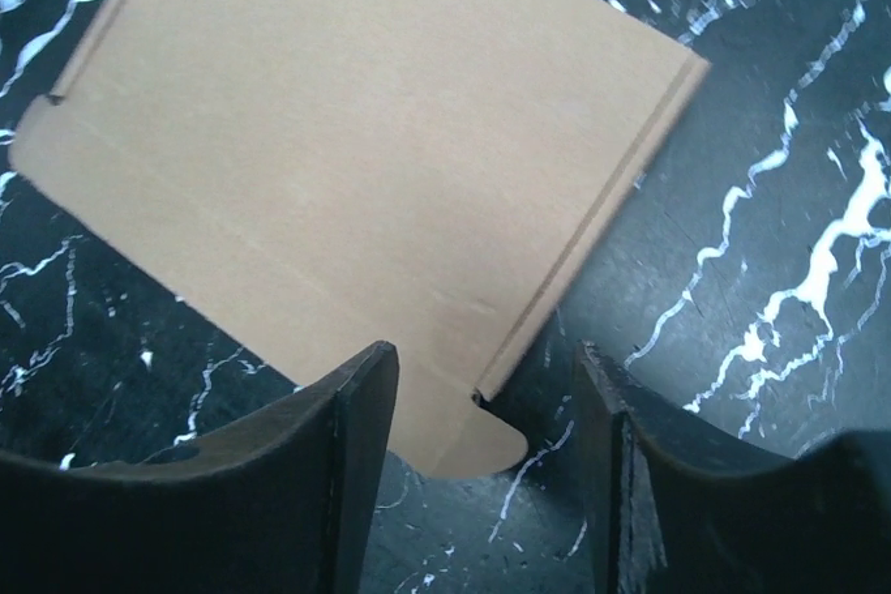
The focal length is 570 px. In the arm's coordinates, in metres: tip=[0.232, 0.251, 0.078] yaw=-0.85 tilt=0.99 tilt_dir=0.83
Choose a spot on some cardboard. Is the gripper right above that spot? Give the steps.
Cardboard: pixel (348, 142)
Where the gripper would land: (500, 352)
Offset right in the image ≈ -0.051 m
Offset up in the image ≈ 0.071 m
Image right, in the arm's axes = (cos(yaw), sin(yaw)) = (cos(-0.85), sin(-0.85)) = (0.660, -0.751)
Image up, in the arm's axes = (-sin(yaw), cos(yaw)) = (0.751, 0.660)
Move = offset right * image right + offset up * image up = -0.051 * (0.660, -0.751) + 0.071 * (0.751, 0.660) = (0.020, 0.085) m
Target = tip + move = (0.232, 0.251) + (0.020, 0.085) = (0.252, 0.336) m
Distance to move = sqrt(0.020^2 + 0.085^2) = 0.087 m
Lined up (within 0.02 m)? 0.087 >= 0.02, so no
